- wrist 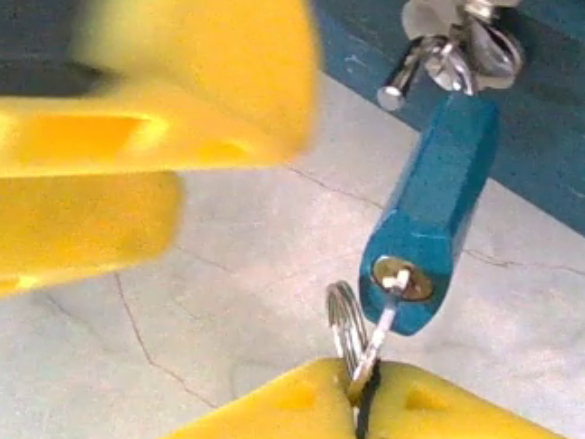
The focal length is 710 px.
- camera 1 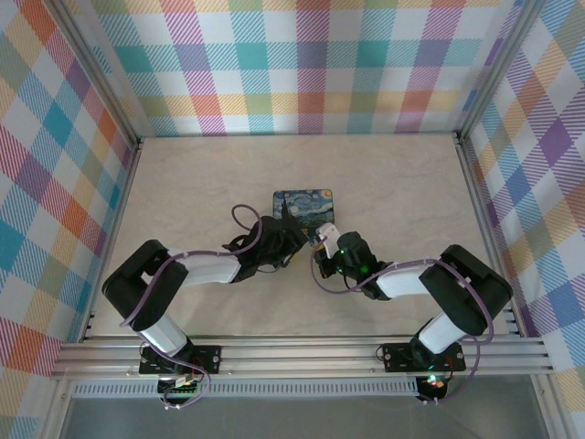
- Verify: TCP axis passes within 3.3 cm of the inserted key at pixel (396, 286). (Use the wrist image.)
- yes
